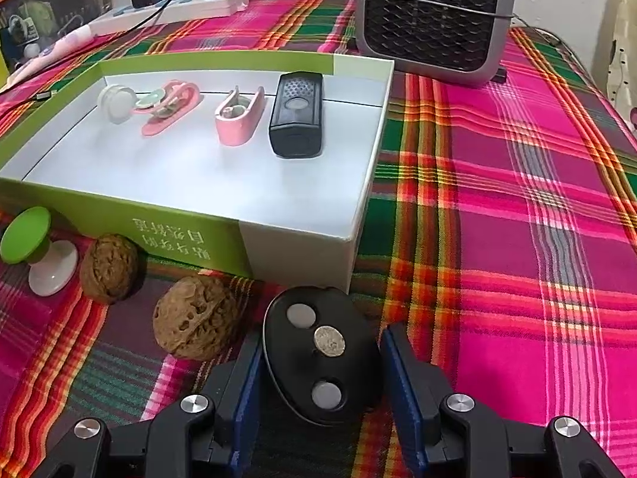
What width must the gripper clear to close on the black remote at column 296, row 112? 2.7 centimeters
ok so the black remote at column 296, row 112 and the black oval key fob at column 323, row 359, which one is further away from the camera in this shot The black remote
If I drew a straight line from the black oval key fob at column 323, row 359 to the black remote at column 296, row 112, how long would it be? 13.1 centimeters
